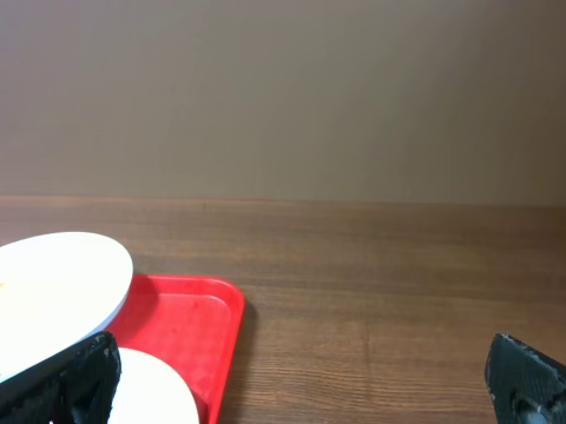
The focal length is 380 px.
do i go right to grab the plate at (32, 296)?
Answer:
Nope
gripper pushed 8 cm where it points... still short of the red tray at (177, 323)?
Answer:
Yep
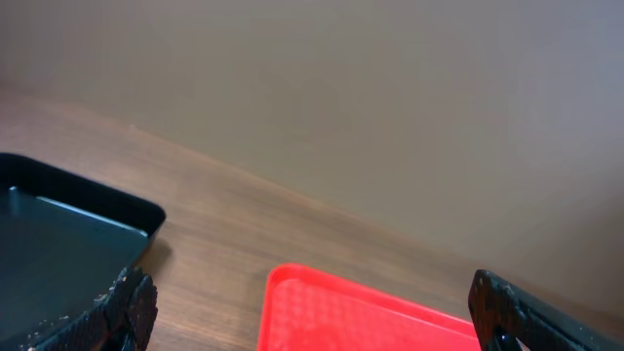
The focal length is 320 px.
do i go right to grab the red tray at (326, 313)?
Answer:
Yep
gripper pushed 9 cm where it points... still short of the red tray at (326, 313)?
Answer:
Yep
